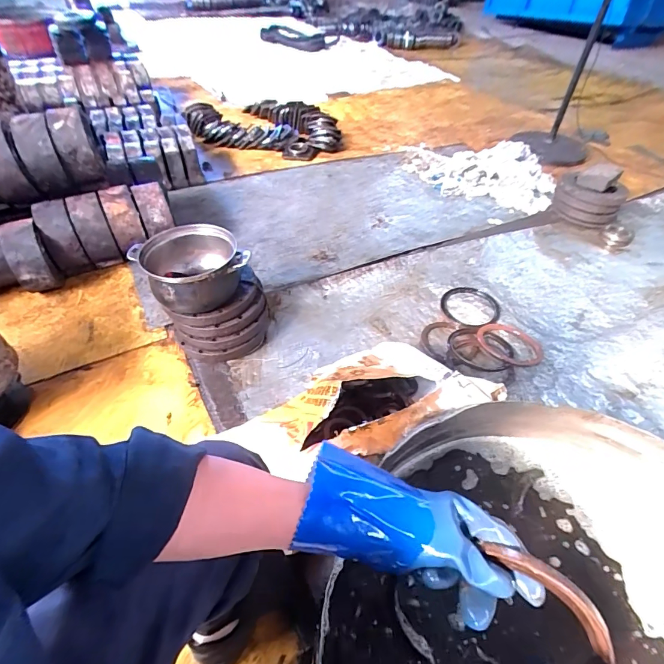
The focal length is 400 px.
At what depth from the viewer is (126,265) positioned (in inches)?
53.36

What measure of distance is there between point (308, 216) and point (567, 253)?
94.5 cm

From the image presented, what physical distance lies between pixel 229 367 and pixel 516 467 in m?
0.69

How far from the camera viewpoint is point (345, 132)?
2.17 metres

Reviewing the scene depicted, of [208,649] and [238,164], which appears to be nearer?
[208,649]

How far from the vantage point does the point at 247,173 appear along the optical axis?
79.67 inches

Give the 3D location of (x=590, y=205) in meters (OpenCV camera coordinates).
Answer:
(0.844, -0.415, 1.293)

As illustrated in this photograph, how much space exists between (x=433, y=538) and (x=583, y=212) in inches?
53.67

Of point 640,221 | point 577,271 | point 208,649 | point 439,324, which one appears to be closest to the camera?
point 208,649

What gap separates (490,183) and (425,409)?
116.5 centimetres

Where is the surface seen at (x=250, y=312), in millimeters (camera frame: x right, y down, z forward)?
(-205, -49, 993)

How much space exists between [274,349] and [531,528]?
705 millimetres

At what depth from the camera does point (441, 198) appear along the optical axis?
1.51 m

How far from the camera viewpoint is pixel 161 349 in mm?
1100

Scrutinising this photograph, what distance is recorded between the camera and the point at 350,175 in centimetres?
175.0

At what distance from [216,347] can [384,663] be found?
2.426ft

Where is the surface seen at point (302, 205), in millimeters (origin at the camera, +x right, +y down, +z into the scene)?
(-124, -540, 1685)

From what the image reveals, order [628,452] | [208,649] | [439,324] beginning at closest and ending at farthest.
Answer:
[628,452], [208,649], [439,324]

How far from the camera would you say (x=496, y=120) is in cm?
182.6

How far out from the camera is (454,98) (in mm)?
1816

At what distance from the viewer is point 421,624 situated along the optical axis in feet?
1.46

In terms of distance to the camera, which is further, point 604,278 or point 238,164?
point 238,164

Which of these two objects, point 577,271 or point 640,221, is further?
point 640,221
